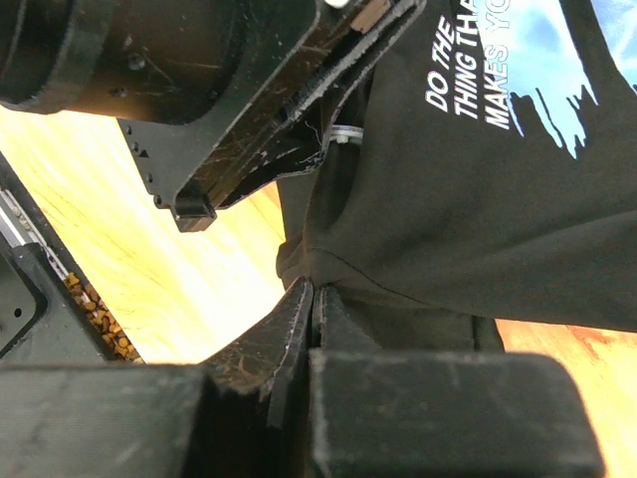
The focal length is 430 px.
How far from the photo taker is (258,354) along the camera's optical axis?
8.3 centimetres

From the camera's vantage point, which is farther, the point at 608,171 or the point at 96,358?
the point at 96,358

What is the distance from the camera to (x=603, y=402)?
8.07 inches

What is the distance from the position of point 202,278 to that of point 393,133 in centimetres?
14.8

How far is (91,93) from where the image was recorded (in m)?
0.088

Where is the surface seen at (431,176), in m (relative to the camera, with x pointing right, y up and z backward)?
(0.052, 0.029, -0.195)

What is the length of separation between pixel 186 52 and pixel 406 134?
129 millimetres

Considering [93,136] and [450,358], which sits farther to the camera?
[93,136]

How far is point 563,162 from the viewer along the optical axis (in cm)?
20.7

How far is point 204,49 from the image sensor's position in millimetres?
96

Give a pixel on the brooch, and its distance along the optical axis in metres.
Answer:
(344,134), 0.200 metres

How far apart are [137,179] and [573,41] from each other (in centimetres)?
27.3

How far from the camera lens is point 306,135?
0.575 feet

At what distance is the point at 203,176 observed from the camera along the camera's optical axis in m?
0.124

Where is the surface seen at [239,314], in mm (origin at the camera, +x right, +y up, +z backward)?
(-47, -45, -260)

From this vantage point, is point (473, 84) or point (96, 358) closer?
point (473, 84)

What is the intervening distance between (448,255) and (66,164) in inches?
10.74

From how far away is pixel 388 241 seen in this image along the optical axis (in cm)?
18.4
